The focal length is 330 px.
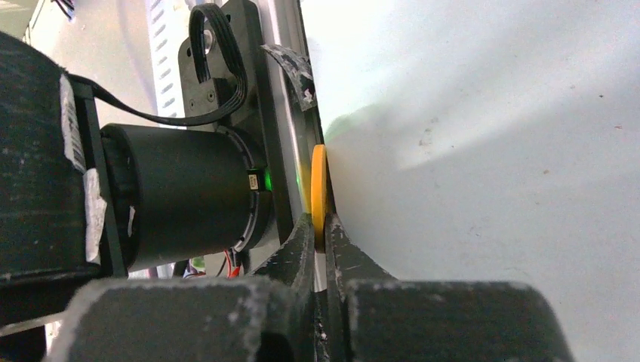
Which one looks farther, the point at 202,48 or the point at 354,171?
the point at 202,48

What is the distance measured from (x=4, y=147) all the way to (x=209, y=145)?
76mm

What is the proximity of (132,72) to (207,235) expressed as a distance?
0.208 metres

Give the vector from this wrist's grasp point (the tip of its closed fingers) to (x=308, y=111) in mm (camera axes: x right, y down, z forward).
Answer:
(-6, -51, 6)

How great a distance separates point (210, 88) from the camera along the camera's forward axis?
0.559 feet

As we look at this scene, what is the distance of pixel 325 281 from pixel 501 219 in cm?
6.6

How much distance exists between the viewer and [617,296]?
0.087 metres

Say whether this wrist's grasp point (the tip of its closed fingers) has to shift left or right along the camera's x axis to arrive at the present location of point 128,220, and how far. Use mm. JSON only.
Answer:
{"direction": "left", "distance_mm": 70}

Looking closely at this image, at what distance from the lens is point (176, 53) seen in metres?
0.224

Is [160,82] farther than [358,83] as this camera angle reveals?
Yes

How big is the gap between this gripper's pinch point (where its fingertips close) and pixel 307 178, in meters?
0.020

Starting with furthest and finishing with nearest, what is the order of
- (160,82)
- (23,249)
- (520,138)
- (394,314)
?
1. (160,82)
2. (520,138)
3. (23,249)
4. (394,314)

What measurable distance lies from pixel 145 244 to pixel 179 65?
130mm

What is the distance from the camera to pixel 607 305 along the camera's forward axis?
0.290ft

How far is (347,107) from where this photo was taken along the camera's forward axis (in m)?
0.139

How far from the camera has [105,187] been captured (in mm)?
101

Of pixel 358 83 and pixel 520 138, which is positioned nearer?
pixel 520 138

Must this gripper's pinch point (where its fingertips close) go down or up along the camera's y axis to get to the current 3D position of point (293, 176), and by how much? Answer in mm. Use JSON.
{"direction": "up", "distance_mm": 20}

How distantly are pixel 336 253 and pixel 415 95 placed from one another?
0.066 meters

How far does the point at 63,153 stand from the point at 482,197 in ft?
0.408

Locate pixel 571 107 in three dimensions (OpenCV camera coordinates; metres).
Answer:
(0.071, -0.021, 0.091)

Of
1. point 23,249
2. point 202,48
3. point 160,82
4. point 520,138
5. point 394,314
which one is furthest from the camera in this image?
point 160,82

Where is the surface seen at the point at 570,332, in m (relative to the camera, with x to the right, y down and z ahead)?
(0.072, 0.044, 0.094)

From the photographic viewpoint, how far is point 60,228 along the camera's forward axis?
0.257 feet

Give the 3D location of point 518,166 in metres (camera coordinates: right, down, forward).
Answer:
(0.061, -0.005, 0.100)

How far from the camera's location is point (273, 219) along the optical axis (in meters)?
0.156

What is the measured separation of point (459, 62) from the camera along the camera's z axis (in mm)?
110
